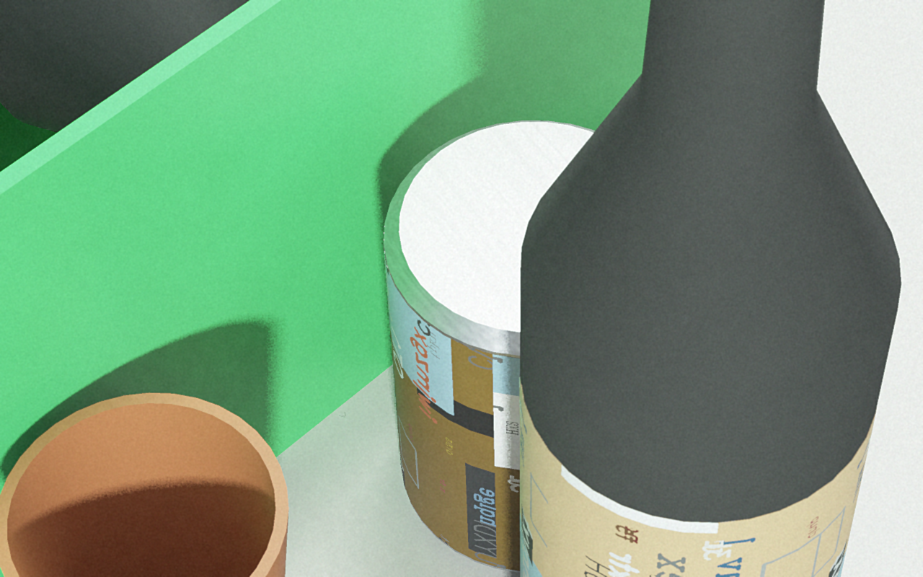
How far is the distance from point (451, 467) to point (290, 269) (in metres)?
0.07

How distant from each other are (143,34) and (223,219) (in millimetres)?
96

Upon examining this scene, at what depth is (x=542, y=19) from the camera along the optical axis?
624mm

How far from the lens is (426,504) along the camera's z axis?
629 millimetres

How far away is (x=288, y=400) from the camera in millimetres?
645

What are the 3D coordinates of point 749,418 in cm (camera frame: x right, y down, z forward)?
(5.5, 2.5, 44.0)

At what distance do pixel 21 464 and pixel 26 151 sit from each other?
20.1 centimetres

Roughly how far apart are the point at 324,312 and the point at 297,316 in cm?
1.1

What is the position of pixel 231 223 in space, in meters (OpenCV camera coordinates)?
(-0.057, -0.016, 0.572)

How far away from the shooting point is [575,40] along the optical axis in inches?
25.35

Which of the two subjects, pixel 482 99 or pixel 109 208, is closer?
pixel 109 208

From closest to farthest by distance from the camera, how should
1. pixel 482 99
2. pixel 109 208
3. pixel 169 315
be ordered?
pixel 109 208 → pixel 169 315 → pixel 482 99

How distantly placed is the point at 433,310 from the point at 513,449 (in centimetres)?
4.9

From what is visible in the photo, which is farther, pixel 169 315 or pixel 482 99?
pixel 482 99

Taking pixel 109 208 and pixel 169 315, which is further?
pixel 169 315

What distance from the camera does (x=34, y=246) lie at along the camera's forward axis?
1.702 ft

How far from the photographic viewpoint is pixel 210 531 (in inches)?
23.26

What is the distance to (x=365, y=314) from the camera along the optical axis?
648 mm

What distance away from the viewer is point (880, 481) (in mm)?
650

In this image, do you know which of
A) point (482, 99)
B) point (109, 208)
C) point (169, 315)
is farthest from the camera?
point (482, 99)

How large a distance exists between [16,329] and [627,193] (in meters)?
0.17

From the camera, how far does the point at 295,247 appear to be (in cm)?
60.0

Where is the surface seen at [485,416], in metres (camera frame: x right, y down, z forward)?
(0.006, 0.032, 0.573)
